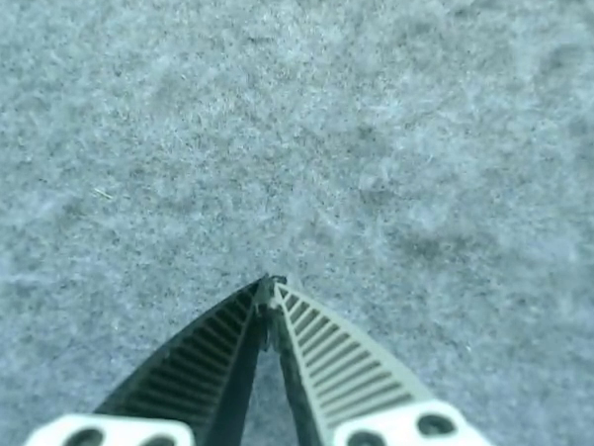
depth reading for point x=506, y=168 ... 141 mm
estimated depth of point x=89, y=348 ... 138 mm
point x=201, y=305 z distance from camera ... 140 mm
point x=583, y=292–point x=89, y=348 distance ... 153 mm
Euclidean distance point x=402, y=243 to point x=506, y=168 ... 41 mm
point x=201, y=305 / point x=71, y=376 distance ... 45 mm
